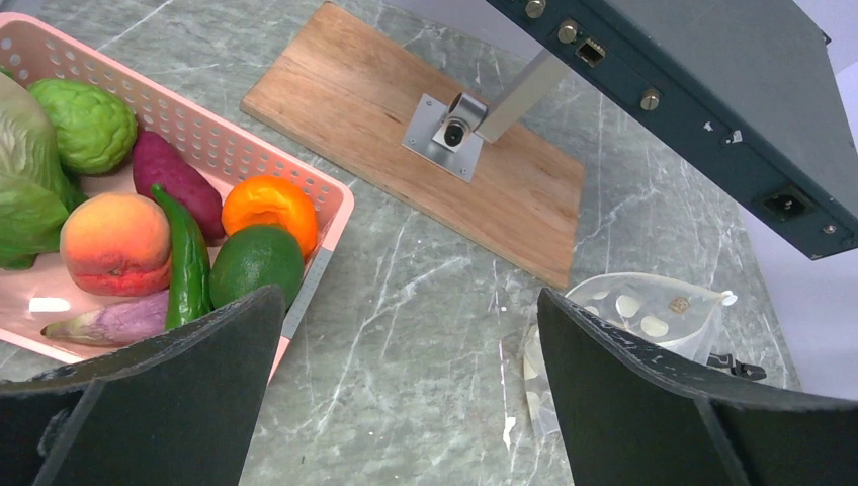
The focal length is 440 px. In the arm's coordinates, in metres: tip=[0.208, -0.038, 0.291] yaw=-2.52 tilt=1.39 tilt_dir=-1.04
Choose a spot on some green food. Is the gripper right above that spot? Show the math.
Green food: at (93, 120)
Going straight down, the gripper lands at: (277, 402)
Error right in the image ≈ -0.179 m
Error up in the image ≈ 0.183 m
Image right, in the arm's axes = (cos(yaw), sin(yaw)) = (cos(-2.52), sin(-2.52)) = (-0.813, -0.582)
Image up, in the arm's axes = (-sin(yaw), cos(yaw)) = (0.582, -0.813)
Move = error right × image right + error up × image up = -0.179 × (-0.813, -0.582) + 0.183 × (0.582, -0.813) = (0.252, -0.045) m
Target = tip + move = (0.208, -0.038) + (0.252, -0.045) = (0.460, -0.083) m
Distance to move = √(0.252² + (-0.045)²) = 0.256 m
Lined up (within 0.02 m)? 0.256 ≥ 0.02, so no
